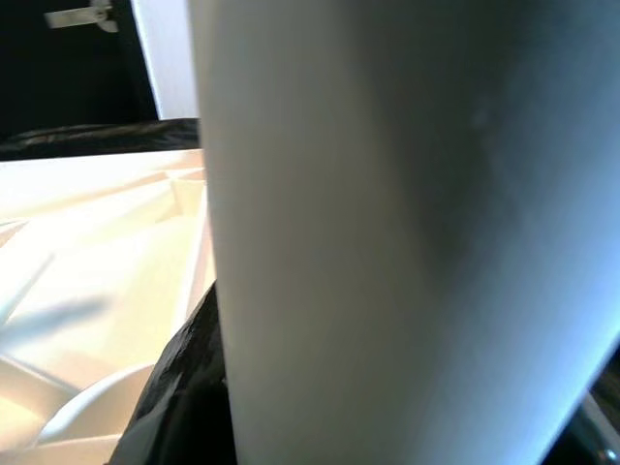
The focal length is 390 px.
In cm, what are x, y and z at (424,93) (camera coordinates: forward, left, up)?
(4.2, -1.2, 1.4)

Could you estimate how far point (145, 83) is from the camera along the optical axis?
602 millimetres

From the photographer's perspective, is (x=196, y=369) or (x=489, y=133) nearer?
(x=489, y=133)

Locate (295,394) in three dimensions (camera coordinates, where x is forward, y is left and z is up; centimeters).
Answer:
(6.0, 0.2, -2.6)

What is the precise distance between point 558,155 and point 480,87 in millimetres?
12

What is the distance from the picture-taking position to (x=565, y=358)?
0.186 ft

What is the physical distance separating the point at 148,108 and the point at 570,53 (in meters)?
0.662

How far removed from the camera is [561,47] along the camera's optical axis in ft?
0.131

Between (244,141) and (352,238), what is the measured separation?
1.8 cm

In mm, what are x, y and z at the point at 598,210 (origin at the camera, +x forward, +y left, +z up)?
(47, -35, 2)

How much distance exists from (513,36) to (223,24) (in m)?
0.031

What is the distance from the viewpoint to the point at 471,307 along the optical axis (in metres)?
0.051

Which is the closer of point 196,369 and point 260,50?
point 260,50

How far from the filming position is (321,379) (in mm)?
58

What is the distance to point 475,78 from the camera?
4.1 centimetres

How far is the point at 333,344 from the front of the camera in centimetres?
5.5

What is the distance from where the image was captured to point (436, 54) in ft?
0.132

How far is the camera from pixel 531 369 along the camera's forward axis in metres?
0.056

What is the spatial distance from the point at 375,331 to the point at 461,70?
3.4 centimetres

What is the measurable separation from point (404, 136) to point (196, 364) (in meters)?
0.050

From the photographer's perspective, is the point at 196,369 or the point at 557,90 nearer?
the point at 557,90
